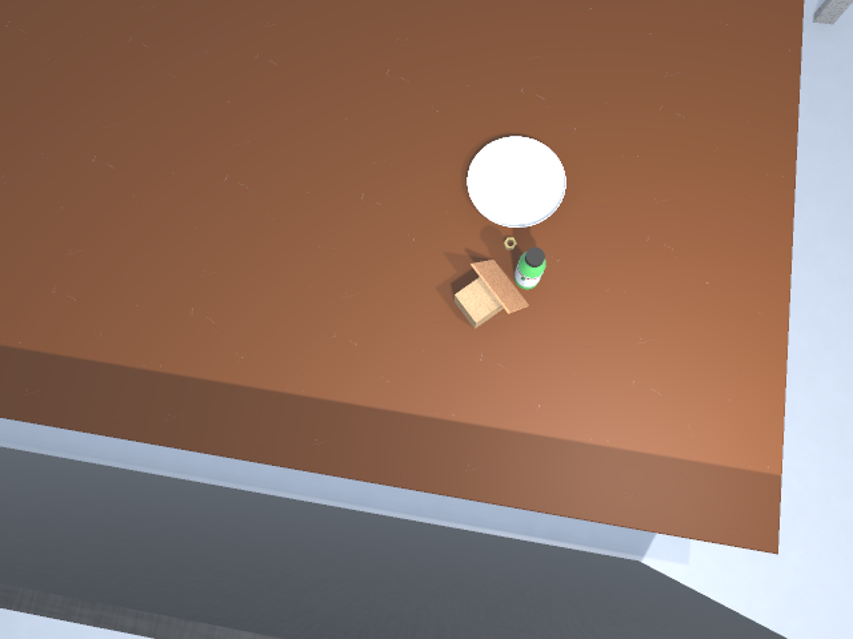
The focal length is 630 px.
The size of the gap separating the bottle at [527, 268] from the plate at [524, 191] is 7 cm.
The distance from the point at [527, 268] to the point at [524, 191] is 20 cm.
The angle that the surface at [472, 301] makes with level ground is 1 degree.
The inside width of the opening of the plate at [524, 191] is 17 cm.
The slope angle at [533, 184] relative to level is 0 degrees.
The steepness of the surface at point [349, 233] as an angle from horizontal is 0 degrees.
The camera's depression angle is 77 degrees.
